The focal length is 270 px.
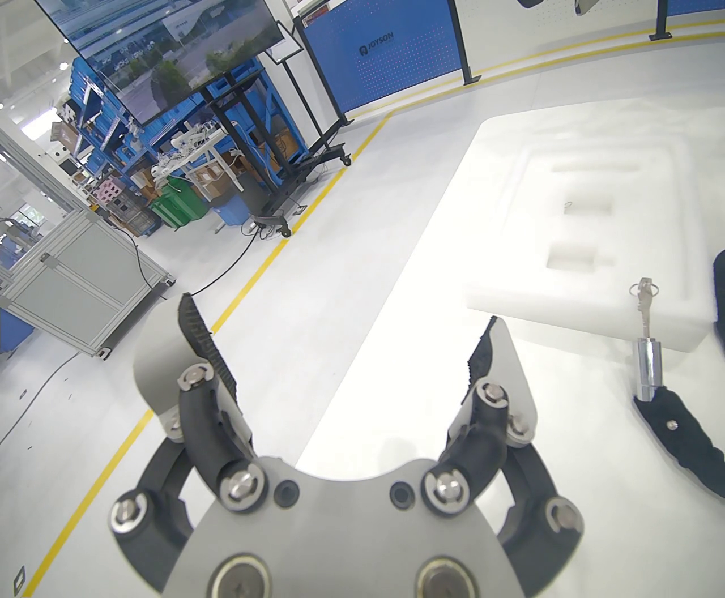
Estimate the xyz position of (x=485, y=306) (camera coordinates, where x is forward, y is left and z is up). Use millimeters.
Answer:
(299, -154, -2)

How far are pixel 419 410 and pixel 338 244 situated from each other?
151.0cm

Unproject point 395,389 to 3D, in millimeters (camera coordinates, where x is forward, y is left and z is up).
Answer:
(294, -53, -92)

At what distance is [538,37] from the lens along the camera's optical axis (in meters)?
2.00

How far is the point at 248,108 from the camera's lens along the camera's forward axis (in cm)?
200.7

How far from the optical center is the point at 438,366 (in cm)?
29.2

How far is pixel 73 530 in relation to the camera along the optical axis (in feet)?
3.77

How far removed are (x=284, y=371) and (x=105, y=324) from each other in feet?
6.56

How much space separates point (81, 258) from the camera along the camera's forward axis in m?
2.05

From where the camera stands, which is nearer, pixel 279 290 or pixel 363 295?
pixel 363 295

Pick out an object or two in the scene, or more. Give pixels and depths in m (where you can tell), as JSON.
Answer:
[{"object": "shiny round metal tube", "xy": [647, 362]}, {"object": "little silver key", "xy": [643, 308], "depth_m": 0.202}]

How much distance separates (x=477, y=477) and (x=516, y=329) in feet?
0.86

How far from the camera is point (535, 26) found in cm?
195.3

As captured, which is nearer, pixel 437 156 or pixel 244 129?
pixel 437 156

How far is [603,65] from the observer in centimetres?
167.3

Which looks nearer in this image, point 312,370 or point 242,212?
point 312,370

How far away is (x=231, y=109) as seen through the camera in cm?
213.6

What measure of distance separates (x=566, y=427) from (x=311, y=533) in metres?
0.25
